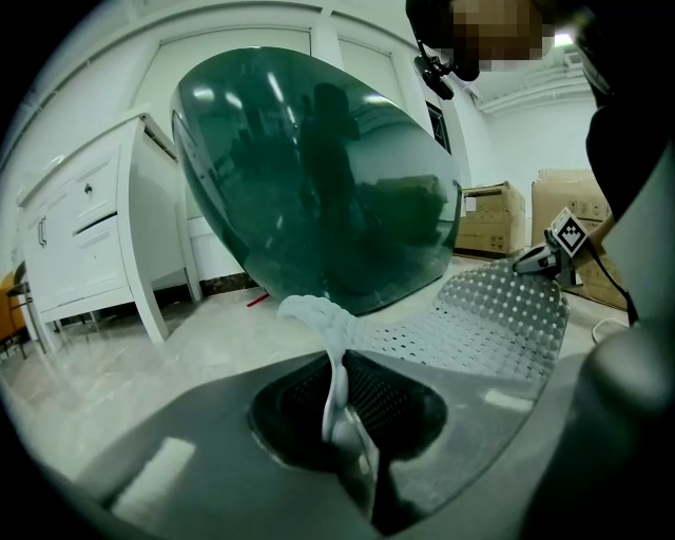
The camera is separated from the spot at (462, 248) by 1055mm.
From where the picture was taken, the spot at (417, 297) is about 512mm away.
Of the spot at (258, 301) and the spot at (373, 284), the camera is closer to the spot at (373, 284).
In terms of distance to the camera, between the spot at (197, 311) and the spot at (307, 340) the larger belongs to the spot at (197, 311).
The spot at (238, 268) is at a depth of 737mm.
